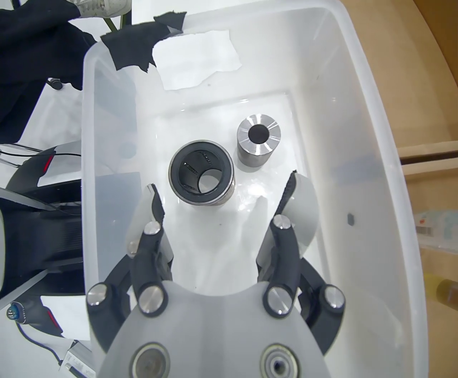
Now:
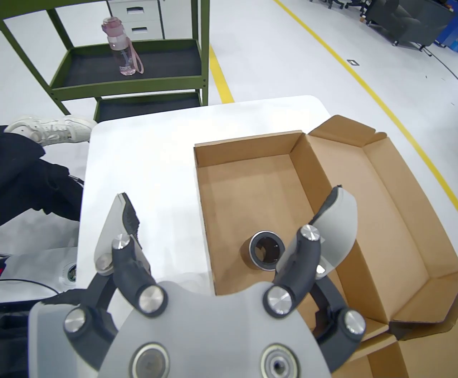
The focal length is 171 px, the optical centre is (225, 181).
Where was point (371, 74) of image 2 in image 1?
out of view
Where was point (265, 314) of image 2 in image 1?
on the gripper
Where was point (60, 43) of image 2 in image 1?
out of view
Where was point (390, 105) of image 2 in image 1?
out of view
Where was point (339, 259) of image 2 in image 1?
moved
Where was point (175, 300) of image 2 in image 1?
on the gripper
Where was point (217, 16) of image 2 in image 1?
out of view
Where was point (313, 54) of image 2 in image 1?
out of view
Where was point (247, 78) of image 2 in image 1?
out of view
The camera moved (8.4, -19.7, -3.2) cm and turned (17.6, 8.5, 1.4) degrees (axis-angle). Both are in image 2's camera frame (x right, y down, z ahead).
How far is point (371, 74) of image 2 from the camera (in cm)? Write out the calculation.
Match in image 1: out of view, so can't triangulate
Depth by eye ~ 160.9 cm
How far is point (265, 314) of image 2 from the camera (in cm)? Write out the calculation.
Match in image 1: it moves with the camera, so can't triangulate
Depth by eye ~ 5.4 cm
